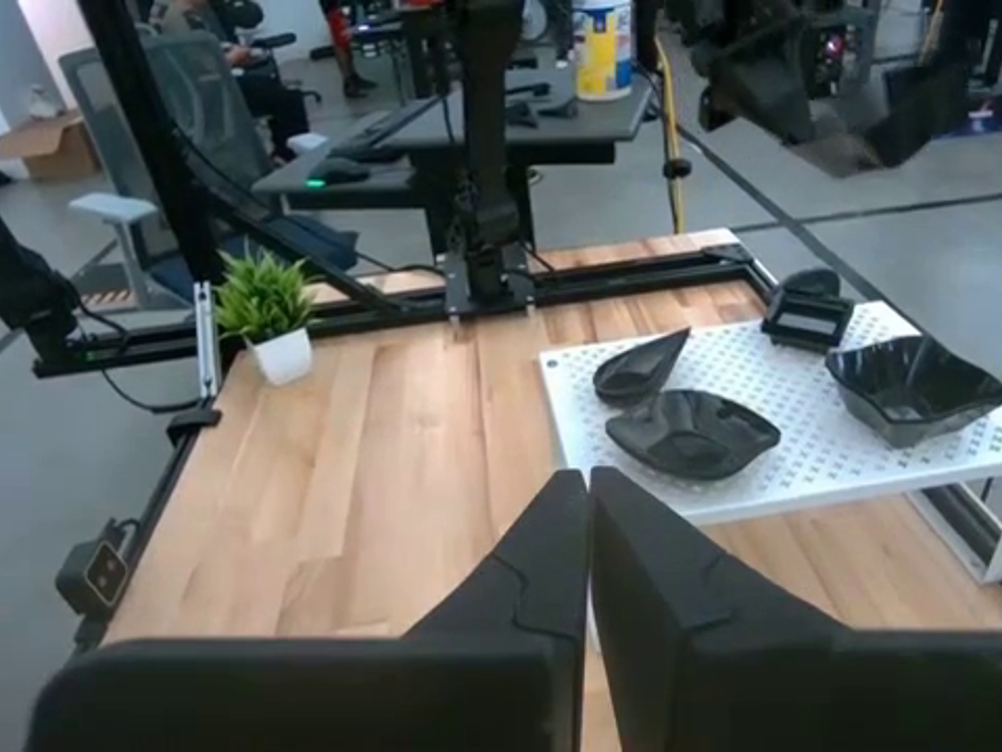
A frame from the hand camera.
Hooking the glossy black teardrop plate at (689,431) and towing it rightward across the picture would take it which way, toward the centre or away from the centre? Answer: Away from the centre.
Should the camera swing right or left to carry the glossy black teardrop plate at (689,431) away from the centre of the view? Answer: Left.
